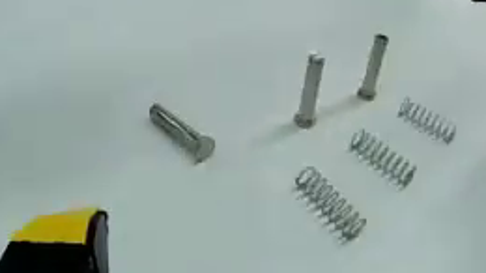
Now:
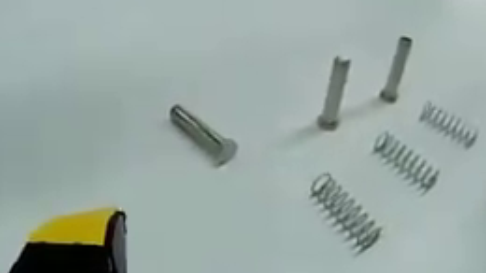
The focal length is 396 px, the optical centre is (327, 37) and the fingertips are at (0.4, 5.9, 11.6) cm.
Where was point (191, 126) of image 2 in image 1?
[170, 124]
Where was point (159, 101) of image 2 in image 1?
[140, 101]
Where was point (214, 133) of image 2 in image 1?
[192, 131]
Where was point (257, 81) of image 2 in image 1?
[235, 80]
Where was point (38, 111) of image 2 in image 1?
[22, 113]
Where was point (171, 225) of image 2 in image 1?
[154, 223]
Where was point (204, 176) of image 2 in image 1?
[184, 174]
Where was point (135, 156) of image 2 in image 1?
[116, 156]
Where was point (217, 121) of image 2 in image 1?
[194, 120]
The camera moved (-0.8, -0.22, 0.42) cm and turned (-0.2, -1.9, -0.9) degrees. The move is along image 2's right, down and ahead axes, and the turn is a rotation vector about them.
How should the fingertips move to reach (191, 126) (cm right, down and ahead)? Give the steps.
In image 1: (170, 124)
Lens distortion: too large to triangulate
Depth by eye ≈ 25.5 cm
Right of the camera ≈ -9.3 cm
Down from the camera ≈ 6.0 cm
From the fingertips = (right, down, depth) - fingertips = (-9.3, 6.0, 25.5) - (0.4, 5.9, 11.6) = (-9.7, 0.1, 13.9) cm
Would the fingertips close on that exact spot? no
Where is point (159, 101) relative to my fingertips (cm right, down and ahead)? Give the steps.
In image 1: (140, 101)
Lens distortion: too large to triangulate
Depth by eye ≈ 28.4 cm
Right of the camera ≈ -12.9 cm
Down from the camera ≈ 4.9 cm
From the fingertips = (right, down, depth) - fingertips = (-12.9, 4.9, 28.4) - (0.4, 5.9, 11.6) = (-13.3, -1.0, 16.8) cm
Would the fingertips close on that exact spot? no
